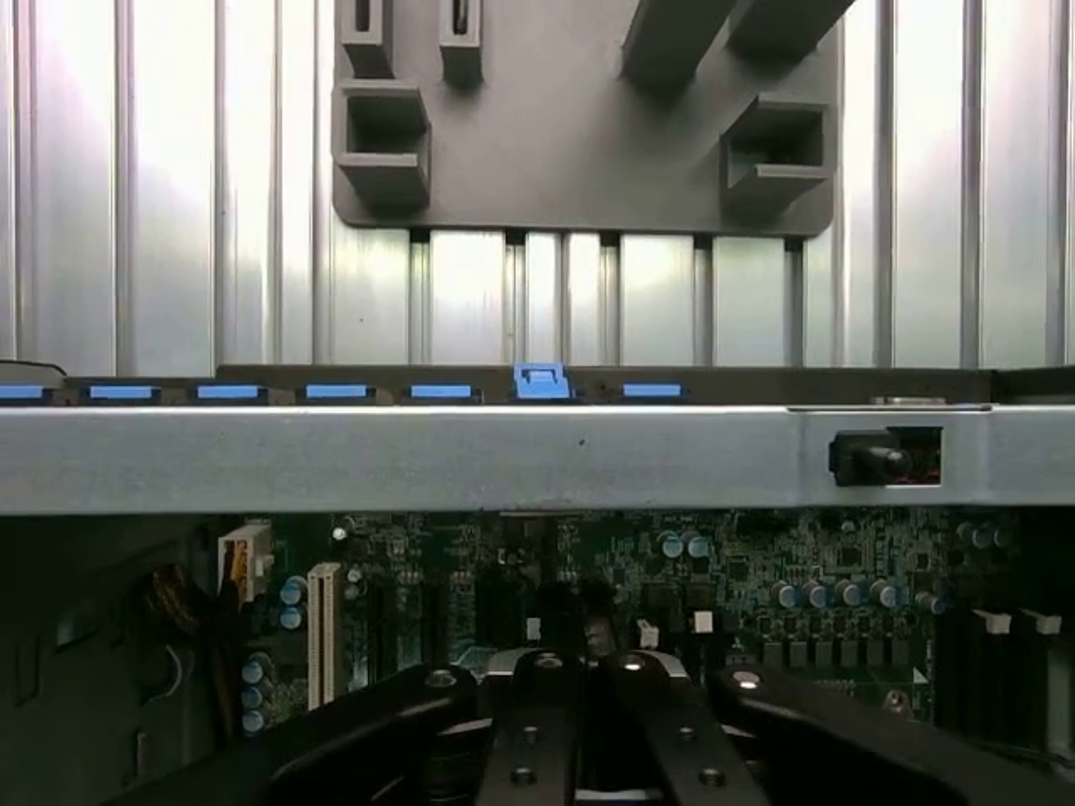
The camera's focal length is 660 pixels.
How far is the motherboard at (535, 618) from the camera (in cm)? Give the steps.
True size ≈ 27.2 cm
Edge pixels: (249, 625), (946, 610)
Size in the image = √((946 − 249)² + (625 − 610)²) = 697 px
Depth = focal length × true size / size in the image = 660 × 27.2 / 697 = 25.8 cm
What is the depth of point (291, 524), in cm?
25.3
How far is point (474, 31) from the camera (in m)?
0.252
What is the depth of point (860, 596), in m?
0.260
